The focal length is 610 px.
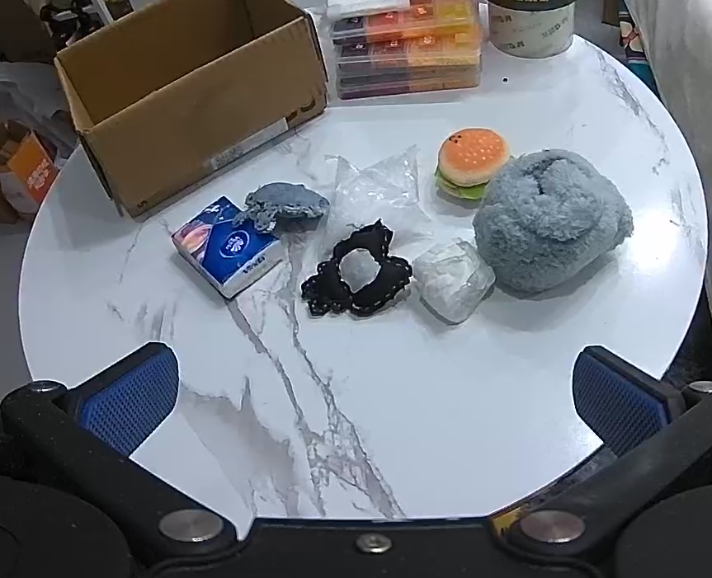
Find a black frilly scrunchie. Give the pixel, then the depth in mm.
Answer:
(357, 275), 398 mm

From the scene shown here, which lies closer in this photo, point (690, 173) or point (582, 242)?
point (582, 242)

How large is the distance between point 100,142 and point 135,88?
0.562 feet

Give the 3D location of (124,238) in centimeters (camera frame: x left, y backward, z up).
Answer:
(19.1, -48.2, 3.8)

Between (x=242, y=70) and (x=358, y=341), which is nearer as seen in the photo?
(x=358, y=341)

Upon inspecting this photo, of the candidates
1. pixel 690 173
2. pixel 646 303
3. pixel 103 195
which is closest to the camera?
pixel 646 303

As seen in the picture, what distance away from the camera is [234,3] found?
21.97 inches

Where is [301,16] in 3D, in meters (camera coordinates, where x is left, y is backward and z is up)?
(0.045, -0.459, 0.218)

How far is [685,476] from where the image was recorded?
6.8 cm

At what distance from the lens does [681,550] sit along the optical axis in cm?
5.2

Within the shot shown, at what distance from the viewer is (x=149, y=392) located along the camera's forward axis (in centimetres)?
11.9

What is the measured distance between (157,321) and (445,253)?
0.686 ft

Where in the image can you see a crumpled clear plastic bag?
[382, 185]

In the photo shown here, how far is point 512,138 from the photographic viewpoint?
0.475 m

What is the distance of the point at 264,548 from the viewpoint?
0.192 ft

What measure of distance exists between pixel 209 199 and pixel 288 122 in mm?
96

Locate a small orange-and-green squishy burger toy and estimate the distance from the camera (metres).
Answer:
(470, 164), 0.421 metres

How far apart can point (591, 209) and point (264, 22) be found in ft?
1.240

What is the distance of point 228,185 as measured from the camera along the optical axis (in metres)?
0.499

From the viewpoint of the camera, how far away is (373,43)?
1.665 ft
